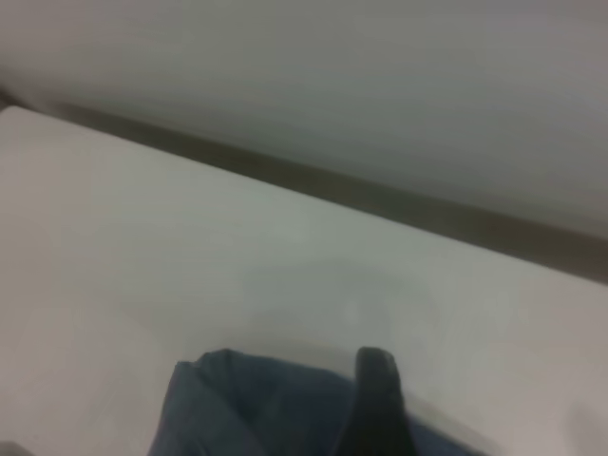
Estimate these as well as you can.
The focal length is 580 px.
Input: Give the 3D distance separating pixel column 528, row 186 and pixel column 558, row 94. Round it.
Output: The actual distance between pixel column 528, row 186 and pixel column 558, row 94 is close to 10 centimetres.
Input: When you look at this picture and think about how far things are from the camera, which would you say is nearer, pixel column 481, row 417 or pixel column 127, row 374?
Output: Of pixel column 481, row 417 and pixel column 127, row 374, nearest the camera position is pixel column 481, row 417.
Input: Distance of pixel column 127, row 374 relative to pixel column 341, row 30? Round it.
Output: The estimated distance from pixel column 127, row 374 to pixel column 341, row 30 is 36 centimetres.
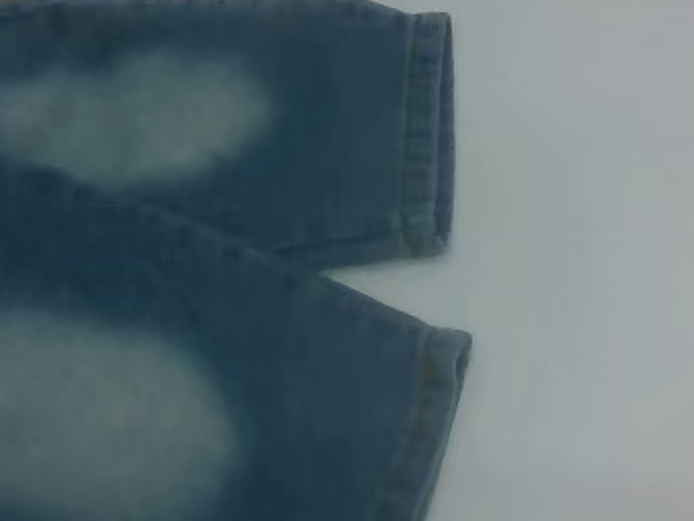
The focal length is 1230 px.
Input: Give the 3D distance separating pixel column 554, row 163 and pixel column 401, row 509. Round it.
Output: The actual distance between pixel column 554, row 163 and pixel column 401, row 509 is close to 20 centimetres.
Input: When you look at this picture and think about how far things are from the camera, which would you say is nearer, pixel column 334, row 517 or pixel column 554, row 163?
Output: Of pixel column 334, row 517 and pixel column 554, row 163, nearest the camera position is pixel column 334, row 517.
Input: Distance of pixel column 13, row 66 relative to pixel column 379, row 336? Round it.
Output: The estimated distance from pixel column 13, row 66 to pixel column 379, row 336 is 28 centimetres.
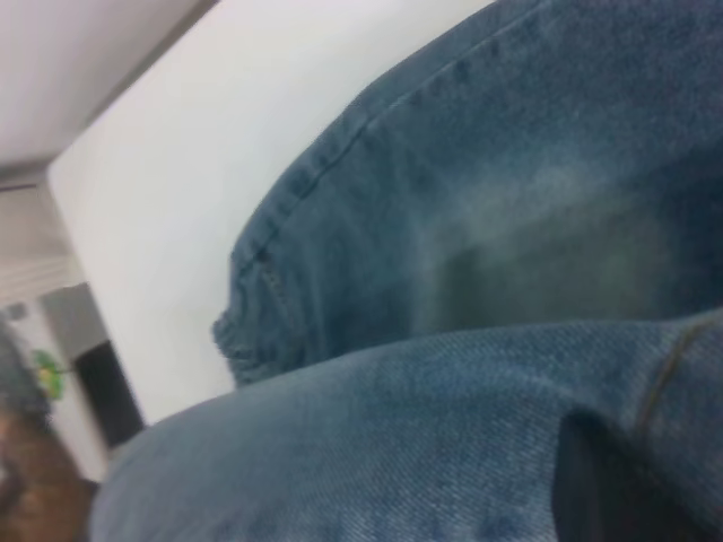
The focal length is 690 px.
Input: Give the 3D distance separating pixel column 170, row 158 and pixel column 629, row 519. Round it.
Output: The actual distance between pixel column 170, row 158 and pixel column 629, row 519 is close to 48 centimetres.
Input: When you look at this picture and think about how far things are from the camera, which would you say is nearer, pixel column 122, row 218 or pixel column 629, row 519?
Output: Of pixel column 122, row 218 and pixel column 629, row 519, nearest the camera position is pixel column 629, row 519.
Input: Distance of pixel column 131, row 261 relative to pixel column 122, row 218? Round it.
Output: The estimated distance from pixel column 131, row 261 to pixel column 122, row 218 is 4 centimetres.
